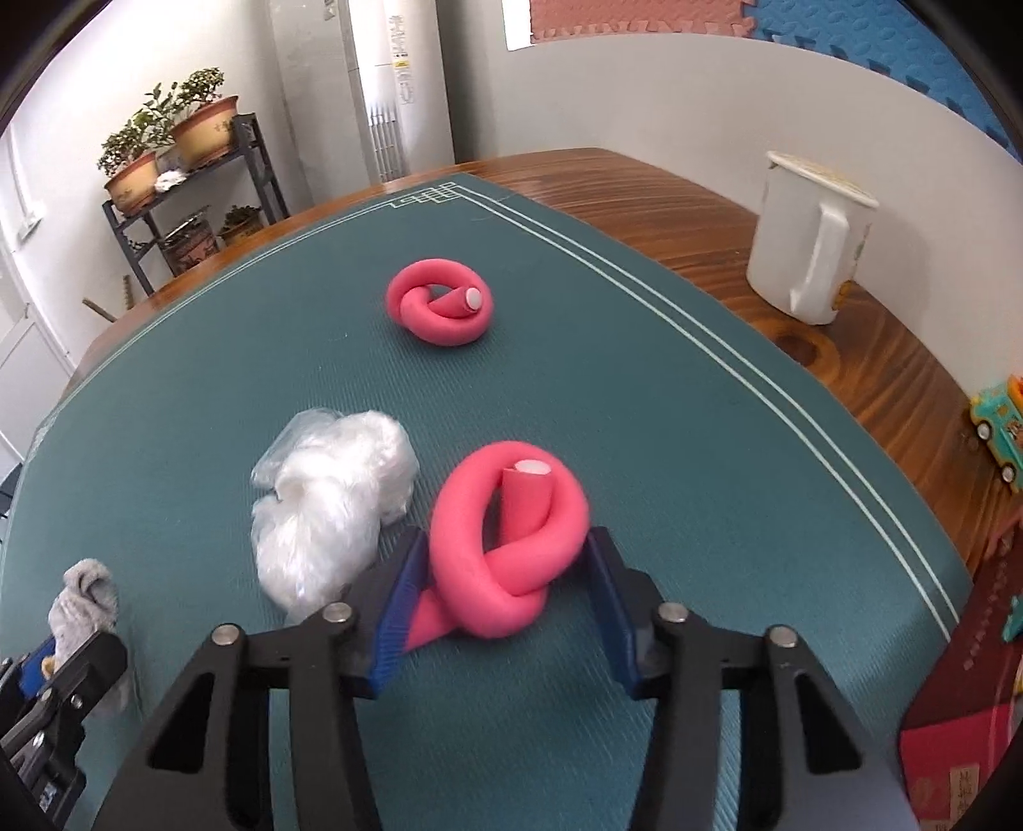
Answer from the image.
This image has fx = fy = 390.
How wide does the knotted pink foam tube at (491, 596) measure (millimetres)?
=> 39mm
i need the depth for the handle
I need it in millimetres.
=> 175mm
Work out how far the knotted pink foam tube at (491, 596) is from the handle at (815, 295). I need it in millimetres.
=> 248mm
